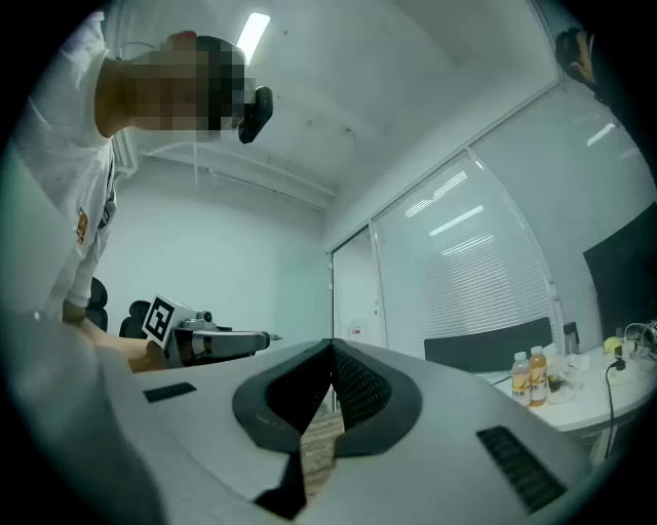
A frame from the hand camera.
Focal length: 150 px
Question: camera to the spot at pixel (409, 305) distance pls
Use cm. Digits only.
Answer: 119.4

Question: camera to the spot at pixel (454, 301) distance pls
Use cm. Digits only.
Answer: 89.4

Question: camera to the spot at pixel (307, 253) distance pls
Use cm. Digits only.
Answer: 244.6

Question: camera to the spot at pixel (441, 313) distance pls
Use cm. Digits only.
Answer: 94.7

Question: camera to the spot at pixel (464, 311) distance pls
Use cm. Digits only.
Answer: 81.7

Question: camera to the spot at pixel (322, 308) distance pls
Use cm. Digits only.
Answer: 216.8

